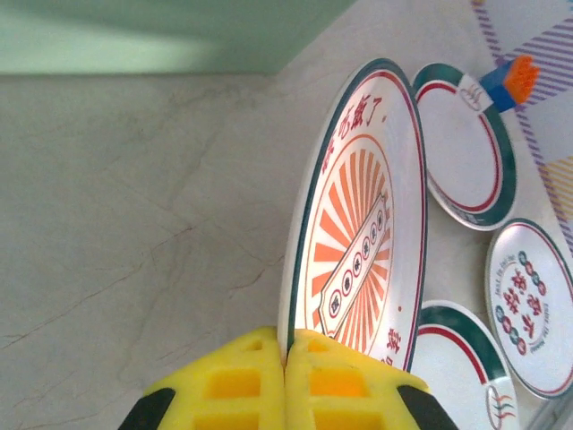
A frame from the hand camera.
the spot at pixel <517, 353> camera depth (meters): 0.342
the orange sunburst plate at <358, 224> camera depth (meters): 0.150
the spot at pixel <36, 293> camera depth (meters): 0.166
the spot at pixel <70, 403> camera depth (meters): 0.162
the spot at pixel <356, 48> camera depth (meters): 0.330
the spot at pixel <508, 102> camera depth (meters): 0.394
